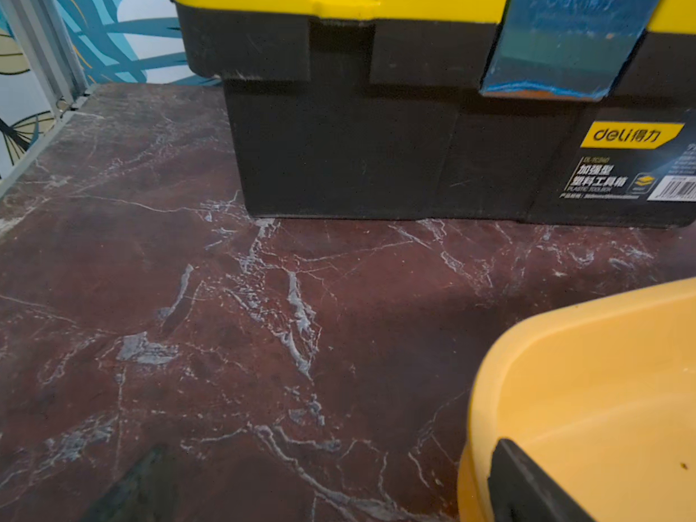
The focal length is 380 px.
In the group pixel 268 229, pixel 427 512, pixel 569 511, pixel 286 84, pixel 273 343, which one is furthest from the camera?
pixel 268 229

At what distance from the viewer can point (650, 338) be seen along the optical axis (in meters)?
0.17

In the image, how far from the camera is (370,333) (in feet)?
0.70

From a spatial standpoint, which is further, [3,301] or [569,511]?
[3,301]

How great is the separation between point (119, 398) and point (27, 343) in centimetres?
6.4

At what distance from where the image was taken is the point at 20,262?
0.22 meters

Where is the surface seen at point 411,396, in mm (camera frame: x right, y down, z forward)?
(31, 62, 191)

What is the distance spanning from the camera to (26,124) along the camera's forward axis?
363mm

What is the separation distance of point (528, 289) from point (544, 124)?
0.307 feet

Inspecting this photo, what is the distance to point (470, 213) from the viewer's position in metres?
0.27

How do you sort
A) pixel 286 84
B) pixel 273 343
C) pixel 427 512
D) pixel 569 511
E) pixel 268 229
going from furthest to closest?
pixel 268 229, pixel 273 343, pixel 286 84, pixel 427 512, pixel 569 511

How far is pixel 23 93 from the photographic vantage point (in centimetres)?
35.7

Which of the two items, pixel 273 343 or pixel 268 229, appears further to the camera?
pixel 268 229

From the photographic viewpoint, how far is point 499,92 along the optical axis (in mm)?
186

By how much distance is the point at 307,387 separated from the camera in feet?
0.62

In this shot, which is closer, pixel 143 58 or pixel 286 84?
pixel 286 84

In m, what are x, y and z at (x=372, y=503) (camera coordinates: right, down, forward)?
(0.010, 0.093, 0.161)

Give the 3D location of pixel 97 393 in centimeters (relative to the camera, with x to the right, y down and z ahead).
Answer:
(-12.1, 6.0, 18.0)

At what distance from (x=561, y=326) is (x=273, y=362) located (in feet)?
0.43

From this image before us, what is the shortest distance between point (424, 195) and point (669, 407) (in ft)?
0.53

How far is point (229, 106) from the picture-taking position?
7.74 inches

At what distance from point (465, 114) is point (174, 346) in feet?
0.64
